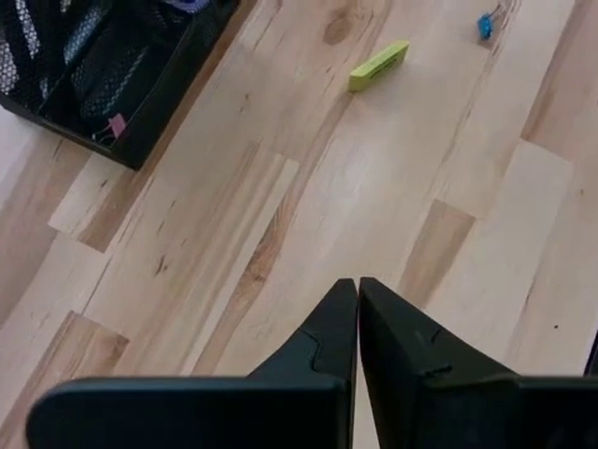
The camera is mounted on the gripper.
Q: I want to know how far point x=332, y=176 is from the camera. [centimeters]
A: about 27.9 cm
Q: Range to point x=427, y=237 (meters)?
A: about 0.269 m
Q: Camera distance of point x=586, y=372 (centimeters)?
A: about 24.8 cm
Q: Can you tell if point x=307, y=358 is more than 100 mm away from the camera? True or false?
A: false
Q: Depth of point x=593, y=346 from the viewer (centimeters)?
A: about 25.0 cm
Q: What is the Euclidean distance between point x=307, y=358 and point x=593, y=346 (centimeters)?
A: about 27.5 cm
